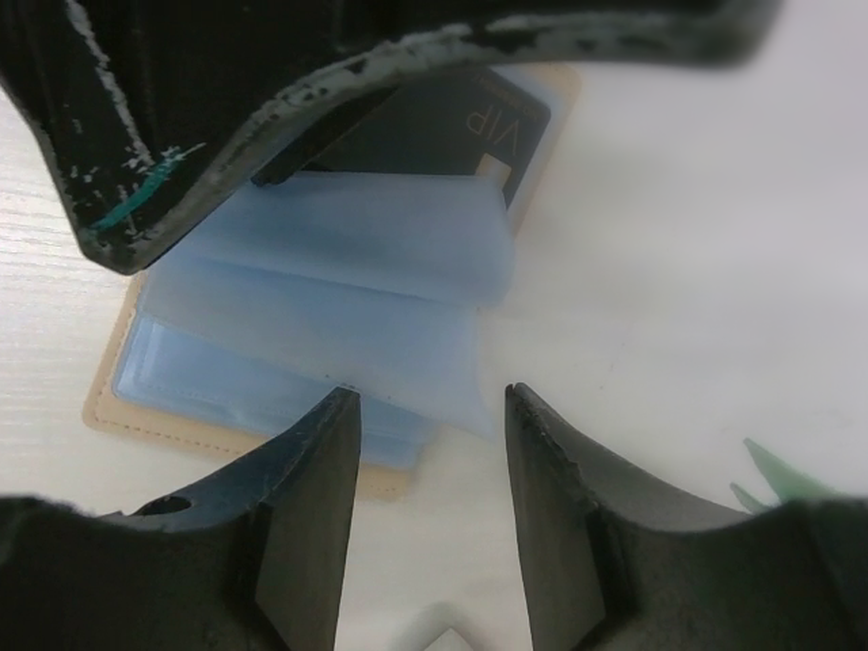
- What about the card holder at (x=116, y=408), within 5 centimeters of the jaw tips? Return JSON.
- {"estimate": false}
